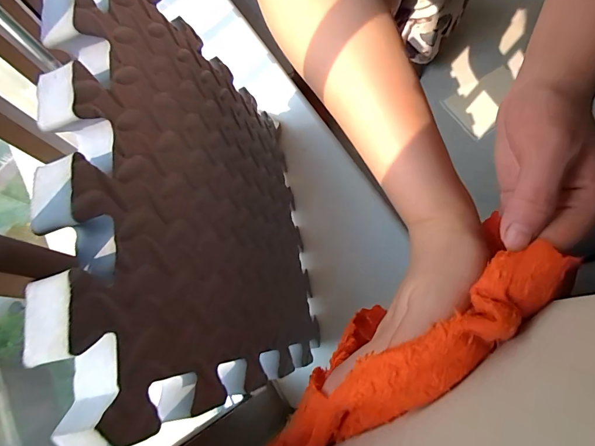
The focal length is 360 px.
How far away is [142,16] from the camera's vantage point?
26.1 cm

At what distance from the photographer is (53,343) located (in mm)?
154

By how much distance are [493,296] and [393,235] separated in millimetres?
296

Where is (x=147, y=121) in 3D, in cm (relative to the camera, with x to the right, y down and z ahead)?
(-9.2, -6.4, 23.2)

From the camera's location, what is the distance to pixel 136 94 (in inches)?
9.00

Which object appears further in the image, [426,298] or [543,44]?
[543,44]

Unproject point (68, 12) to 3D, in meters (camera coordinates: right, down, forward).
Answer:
(-0.122, -0.114, 0.201)

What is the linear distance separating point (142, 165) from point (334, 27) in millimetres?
148

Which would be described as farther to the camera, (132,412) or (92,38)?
(92,38)

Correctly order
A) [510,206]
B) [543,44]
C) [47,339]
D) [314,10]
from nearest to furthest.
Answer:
[47,339] → [510,206] → [543,44] → [314,10]

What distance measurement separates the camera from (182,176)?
0.251 metres

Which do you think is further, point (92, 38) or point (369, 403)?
point (92, 38)

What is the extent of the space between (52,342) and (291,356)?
0.212 m

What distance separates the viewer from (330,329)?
0.425 metres

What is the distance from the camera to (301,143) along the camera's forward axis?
50.0cm

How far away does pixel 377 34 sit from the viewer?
0.229 meters

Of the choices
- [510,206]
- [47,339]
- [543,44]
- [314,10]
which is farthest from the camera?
[314,10]

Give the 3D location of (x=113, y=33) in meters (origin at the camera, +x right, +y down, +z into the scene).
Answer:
(-0.111, -0.116, 0.226)

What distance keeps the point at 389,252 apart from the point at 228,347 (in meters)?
0.268

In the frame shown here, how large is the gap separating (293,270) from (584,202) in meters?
0.282

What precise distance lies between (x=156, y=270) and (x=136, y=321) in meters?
0.029

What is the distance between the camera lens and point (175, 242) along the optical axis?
0.738ft

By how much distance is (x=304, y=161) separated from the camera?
0.493 meters
